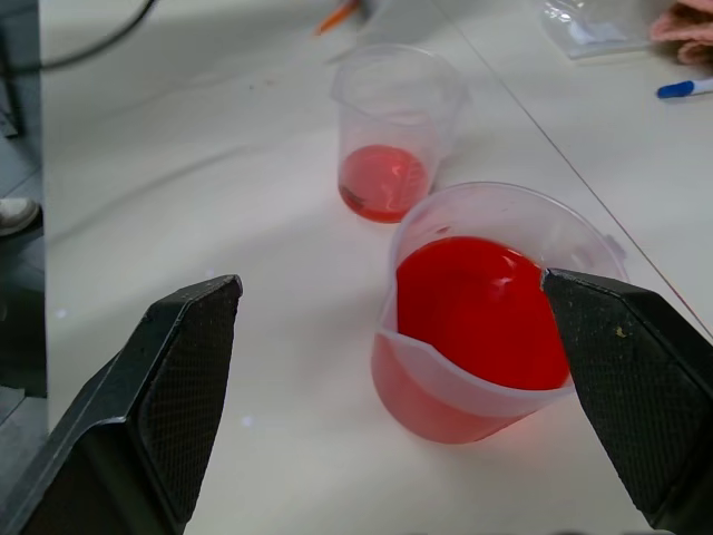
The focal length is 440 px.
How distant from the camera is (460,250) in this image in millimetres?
210

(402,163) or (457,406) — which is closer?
(457,406)

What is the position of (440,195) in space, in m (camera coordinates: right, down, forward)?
(0.034, -0.028, 0.183)

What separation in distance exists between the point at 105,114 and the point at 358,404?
29.5 centimetres

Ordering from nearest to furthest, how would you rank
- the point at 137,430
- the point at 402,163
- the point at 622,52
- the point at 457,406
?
the point at 137,430 → the point at 457,406 → the point at 402,163 → the point at 622,52

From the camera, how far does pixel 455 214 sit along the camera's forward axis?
197 millimetres

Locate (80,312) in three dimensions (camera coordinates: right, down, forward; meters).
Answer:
(-0.164, 0.029, 0.257)

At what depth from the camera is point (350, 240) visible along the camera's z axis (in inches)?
11.80

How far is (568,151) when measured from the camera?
1.204 ft

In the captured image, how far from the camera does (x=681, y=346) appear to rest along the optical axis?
0.065m

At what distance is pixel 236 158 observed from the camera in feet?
1.076

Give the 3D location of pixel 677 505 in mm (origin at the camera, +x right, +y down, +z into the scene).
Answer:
(46, 35, 63)

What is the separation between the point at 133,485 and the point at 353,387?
7.53 inches

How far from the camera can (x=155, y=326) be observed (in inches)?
2.66

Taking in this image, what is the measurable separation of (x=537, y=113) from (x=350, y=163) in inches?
8.08

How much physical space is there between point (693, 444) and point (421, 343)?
9.4 centimetres

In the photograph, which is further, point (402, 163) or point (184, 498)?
point (402, 163)

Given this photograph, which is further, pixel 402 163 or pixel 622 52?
pixel 622 52

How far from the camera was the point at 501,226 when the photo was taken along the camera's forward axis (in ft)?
0.684

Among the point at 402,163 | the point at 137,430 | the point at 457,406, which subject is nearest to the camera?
the point at 137,430

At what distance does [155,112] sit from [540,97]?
33.3cm

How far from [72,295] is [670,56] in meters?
0.578

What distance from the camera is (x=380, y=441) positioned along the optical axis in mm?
229
